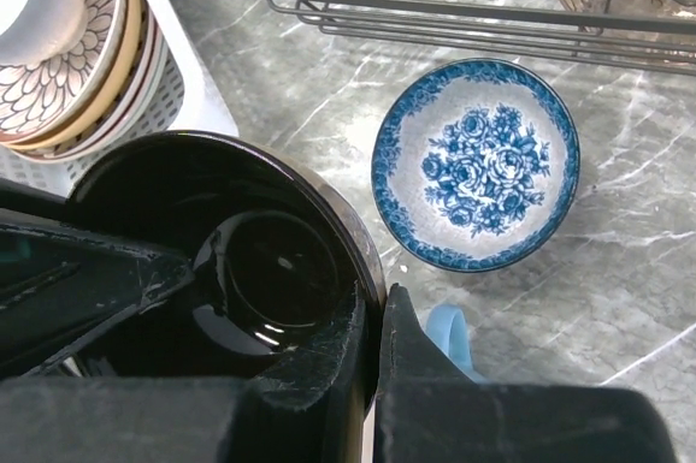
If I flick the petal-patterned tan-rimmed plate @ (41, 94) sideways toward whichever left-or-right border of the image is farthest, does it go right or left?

right

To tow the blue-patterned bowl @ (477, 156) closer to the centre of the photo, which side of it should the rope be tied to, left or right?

left

